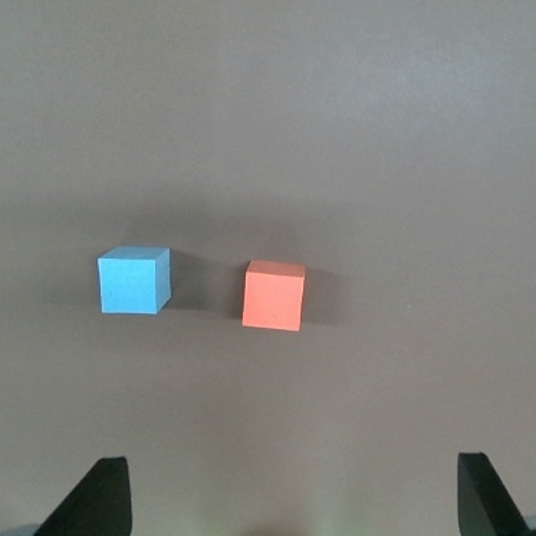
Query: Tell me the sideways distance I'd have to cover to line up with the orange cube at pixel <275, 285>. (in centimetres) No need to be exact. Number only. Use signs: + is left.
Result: 4
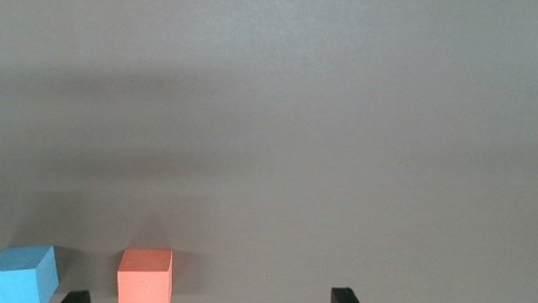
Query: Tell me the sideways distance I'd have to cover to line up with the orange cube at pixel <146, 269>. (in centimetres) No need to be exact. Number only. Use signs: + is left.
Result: 10
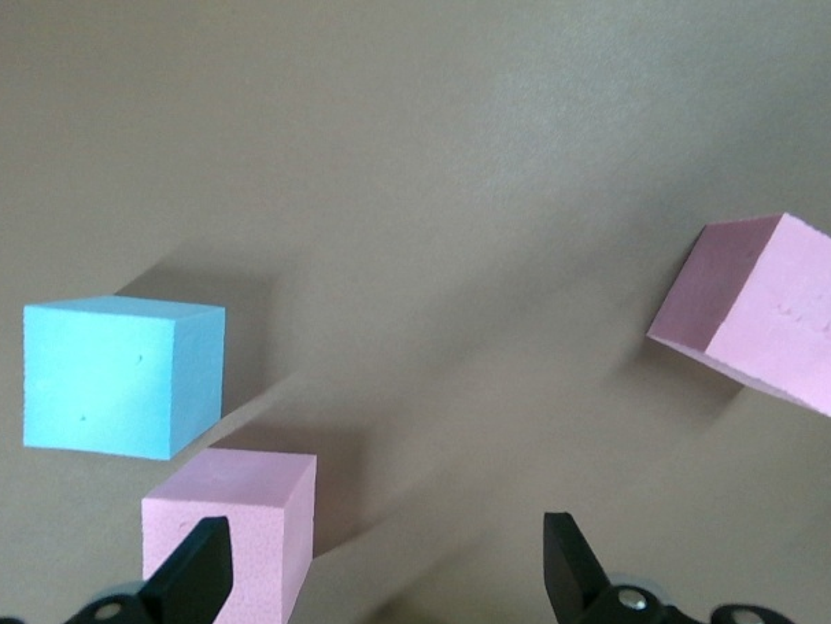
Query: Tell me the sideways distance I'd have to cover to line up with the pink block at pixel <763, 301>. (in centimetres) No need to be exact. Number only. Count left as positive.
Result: -15
